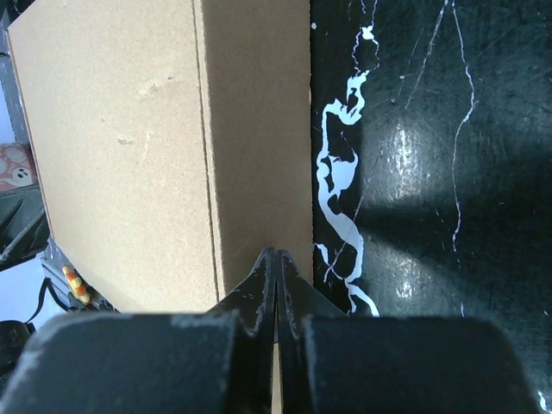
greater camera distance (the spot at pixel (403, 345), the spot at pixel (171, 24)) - the spot at pixel (171, 24)
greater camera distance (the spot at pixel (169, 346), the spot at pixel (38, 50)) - the spot at pixel (38, 50)
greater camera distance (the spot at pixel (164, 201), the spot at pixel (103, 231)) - the spot at pixel (103, 231)
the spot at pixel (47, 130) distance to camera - 28.2 centimetres
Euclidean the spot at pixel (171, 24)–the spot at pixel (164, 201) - 7.4 centimetres
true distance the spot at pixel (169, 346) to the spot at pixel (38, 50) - 30.7 centimetres
